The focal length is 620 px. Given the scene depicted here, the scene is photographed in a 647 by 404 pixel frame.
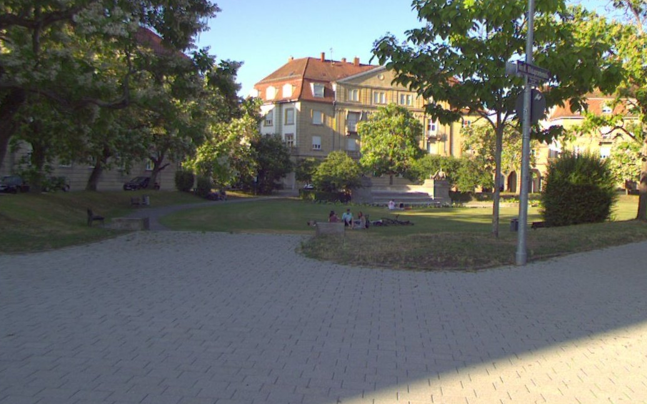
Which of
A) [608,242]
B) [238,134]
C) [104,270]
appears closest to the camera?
[104,270]

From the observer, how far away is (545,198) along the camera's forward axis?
925 inches

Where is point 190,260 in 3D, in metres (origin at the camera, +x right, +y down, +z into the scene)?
(-2.07, 0.88, 9.77)

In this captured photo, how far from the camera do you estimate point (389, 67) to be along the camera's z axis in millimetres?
12732

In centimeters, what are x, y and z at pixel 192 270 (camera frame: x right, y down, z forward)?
(-184, 93, 887)

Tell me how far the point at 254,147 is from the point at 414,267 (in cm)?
5416

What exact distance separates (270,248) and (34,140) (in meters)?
25.5

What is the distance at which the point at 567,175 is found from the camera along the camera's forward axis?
74.2 ft

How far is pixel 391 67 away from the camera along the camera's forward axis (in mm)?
13057

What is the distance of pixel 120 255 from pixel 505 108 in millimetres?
8442

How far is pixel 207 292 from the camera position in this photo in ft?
24.2

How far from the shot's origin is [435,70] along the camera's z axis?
13.1 meters

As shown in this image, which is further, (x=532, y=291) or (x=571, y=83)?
(x=571, y=83)

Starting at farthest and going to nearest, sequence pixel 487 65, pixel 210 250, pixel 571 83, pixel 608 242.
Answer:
1. pixel 608 242
2. pixel 571 83
3. pixel 487 65
4. pixel 210 250

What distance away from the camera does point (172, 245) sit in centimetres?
1147

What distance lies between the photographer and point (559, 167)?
74.8ft

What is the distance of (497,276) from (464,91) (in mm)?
5616

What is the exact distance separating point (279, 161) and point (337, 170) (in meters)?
10.2

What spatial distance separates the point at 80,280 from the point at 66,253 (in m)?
2.50

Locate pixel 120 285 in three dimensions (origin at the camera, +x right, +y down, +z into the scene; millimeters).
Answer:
(-2488, 981, 7716)

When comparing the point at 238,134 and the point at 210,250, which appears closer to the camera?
the point at 210,250

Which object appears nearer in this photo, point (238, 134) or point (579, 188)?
point (579, 188)

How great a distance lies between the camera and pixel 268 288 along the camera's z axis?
7.76 meters
